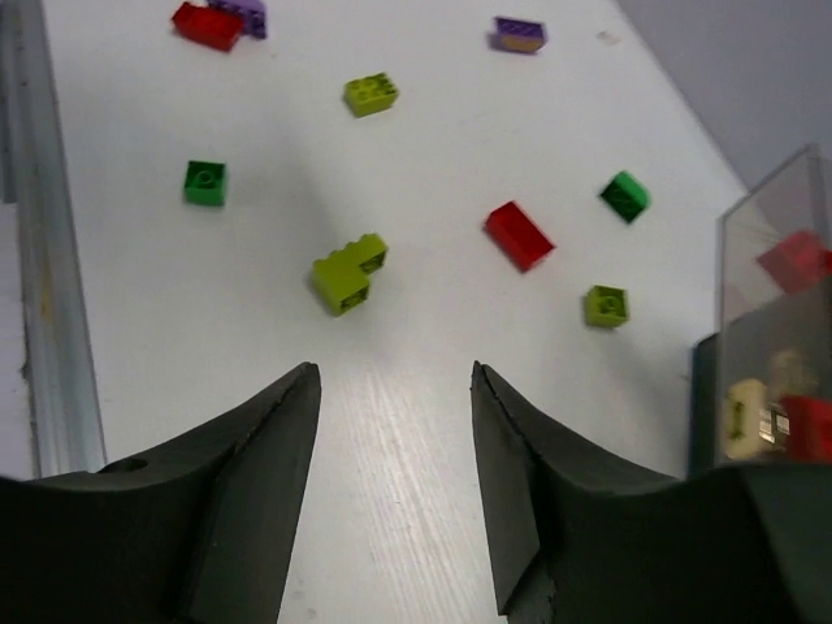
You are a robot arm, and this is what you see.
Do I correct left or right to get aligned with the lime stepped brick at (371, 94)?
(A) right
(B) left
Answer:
(B) left
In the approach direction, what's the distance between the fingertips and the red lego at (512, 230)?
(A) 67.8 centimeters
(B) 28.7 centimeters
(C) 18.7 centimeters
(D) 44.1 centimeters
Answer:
(B) 28.7 centimeters
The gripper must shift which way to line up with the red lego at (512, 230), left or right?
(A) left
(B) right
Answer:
(B) right
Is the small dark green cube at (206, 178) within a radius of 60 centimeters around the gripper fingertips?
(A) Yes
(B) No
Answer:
(A) Yes
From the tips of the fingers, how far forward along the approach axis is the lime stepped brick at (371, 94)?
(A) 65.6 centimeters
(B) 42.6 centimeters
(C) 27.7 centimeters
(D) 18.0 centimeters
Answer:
(B) 42.6 centimeters
